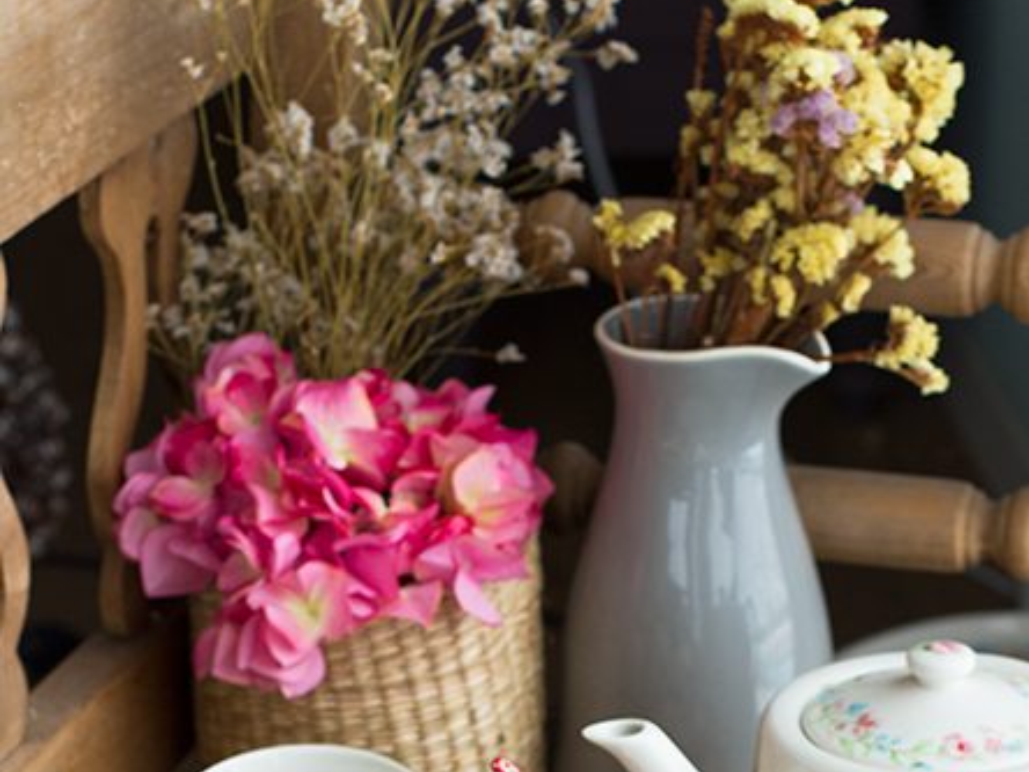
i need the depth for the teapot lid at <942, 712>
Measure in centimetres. About 144.7 centimetres.
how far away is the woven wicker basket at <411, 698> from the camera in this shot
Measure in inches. About 63.1 inches.
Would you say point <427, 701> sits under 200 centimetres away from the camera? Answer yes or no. Yes.
